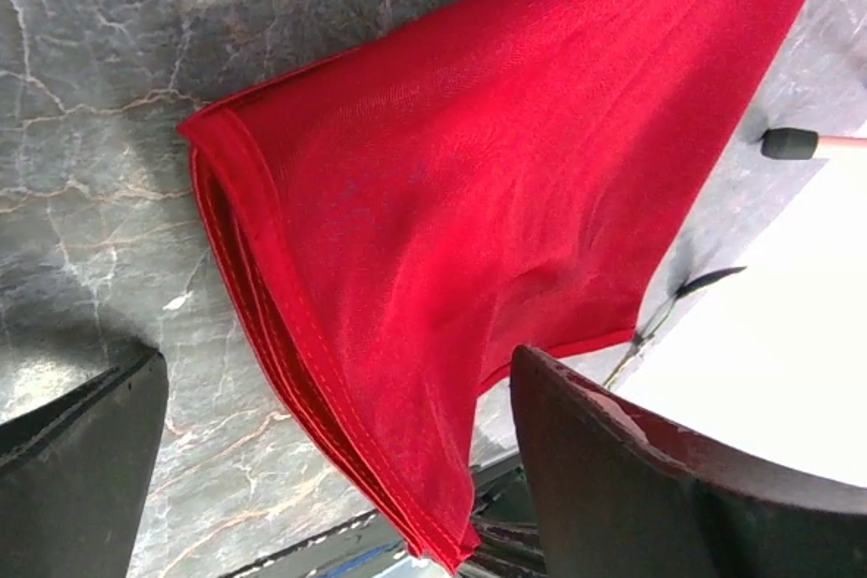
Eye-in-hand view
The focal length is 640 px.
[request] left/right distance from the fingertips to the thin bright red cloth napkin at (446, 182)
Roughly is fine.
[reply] 3 centimeters to the right, approximately.
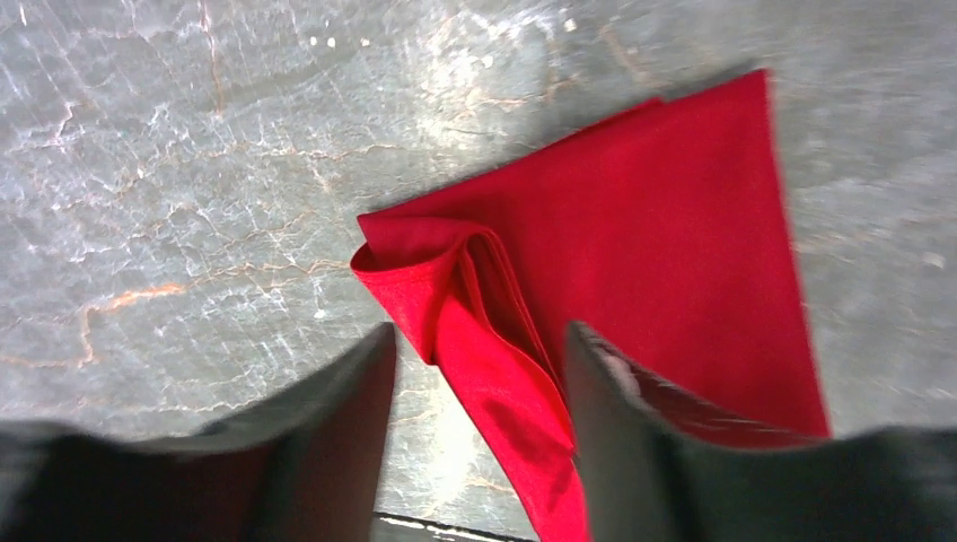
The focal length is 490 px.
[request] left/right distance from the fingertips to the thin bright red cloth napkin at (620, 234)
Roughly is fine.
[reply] 6 centimeters to the right, approximately.
